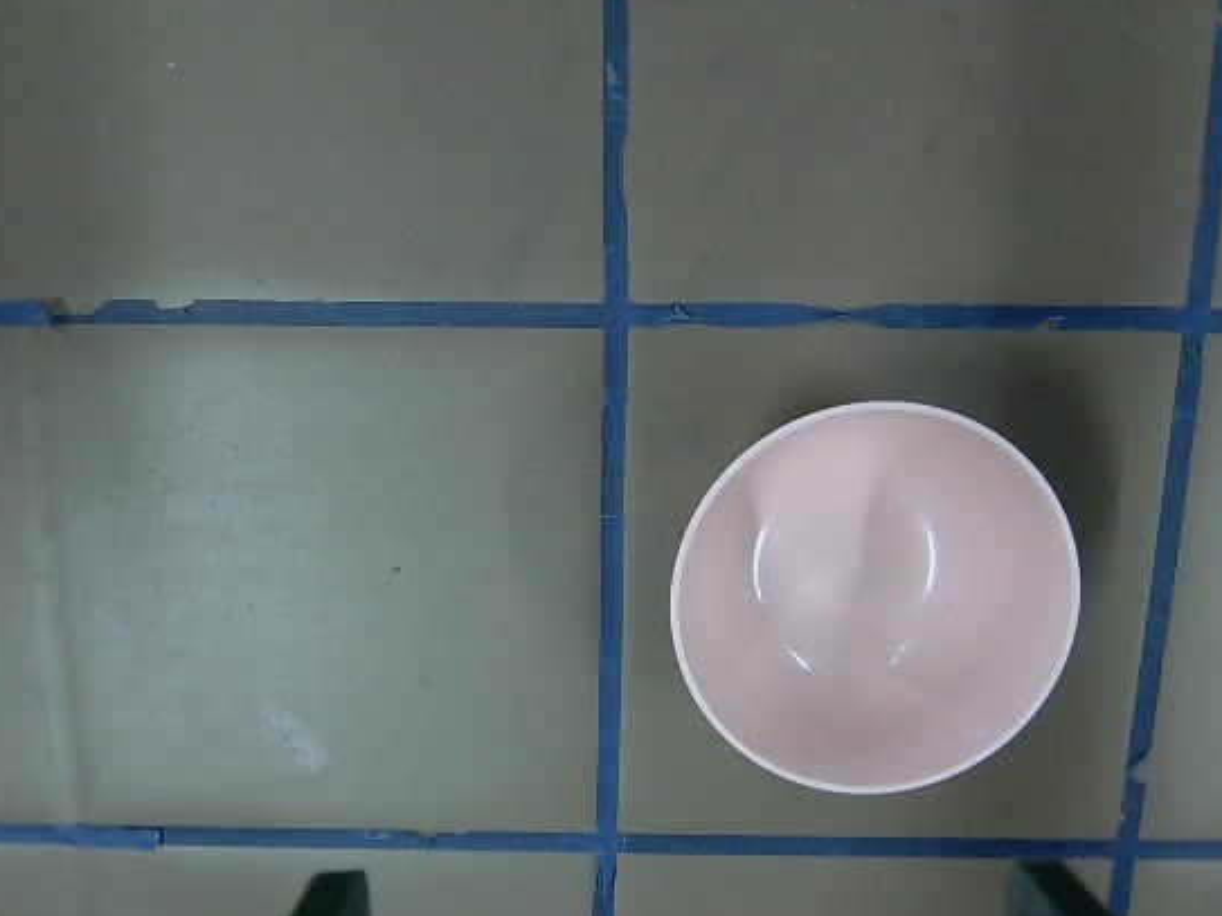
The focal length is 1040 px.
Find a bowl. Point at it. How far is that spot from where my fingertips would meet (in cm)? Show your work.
Where the fingertips would meet: at (682, 897), depth: about 16.0 cm
Bowl: at (876, 593), depth: about 44.7 cm
Forward = object depth - fingertip depth = 44.7 - 16.0 = 28.7 cm
Right of the fingertips: about 10.3 cm
Down from the fingertips: about -2.3 cm
Straight-line distance = sqrt(forward^2 + right^2 + down^2) = sqrt(28.7^2 + 10.3^2 + (-2.3)^2) = 30.6 cm
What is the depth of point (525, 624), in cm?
45.6
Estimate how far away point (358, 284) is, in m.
0.425
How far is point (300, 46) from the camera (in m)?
0.406
